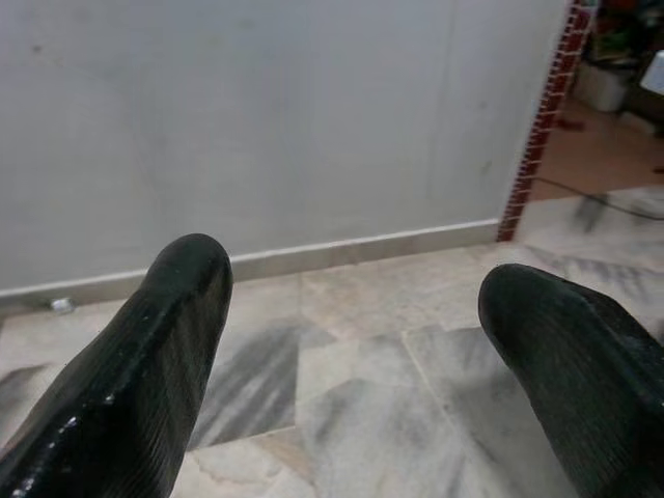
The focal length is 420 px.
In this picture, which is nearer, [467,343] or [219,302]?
[219,302]

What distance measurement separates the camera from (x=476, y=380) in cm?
100.3

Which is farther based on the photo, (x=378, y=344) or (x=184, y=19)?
(x=378, y=344)

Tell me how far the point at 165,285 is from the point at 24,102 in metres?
1.039

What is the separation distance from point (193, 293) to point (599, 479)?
75 mm

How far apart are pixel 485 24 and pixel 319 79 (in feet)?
1.330

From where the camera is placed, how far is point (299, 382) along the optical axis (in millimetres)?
997

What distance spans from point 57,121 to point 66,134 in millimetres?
29

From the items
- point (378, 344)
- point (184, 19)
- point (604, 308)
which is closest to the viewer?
point (604, 308)

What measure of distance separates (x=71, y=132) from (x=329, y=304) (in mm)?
745

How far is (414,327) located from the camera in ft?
3.696

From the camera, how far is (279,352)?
106.0cm

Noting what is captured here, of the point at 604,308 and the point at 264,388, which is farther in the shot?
the point at 264,388

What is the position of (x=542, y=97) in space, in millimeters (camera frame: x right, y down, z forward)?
(545, -396, 1106)

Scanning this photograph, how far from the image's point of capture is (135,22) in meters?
0.835

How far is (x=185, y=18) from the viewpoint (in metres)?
0.843

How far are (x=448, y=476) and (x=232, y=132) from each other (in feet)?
2.888

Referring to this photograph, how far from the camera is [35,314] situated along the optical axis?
1146mm

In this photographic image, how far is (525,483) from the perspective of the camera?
836 mm

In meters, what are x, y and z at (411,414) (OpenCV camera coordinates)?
(0.169, 0.377, 0.940)

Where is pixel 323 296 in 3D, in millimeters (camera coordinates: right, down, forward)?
(-37, 143, 1210)

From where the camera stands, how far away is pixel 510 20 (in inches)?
38.36

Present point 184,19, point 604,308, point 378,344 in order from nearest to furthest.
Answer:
point 604,308 → point 184,19 → point 378,344
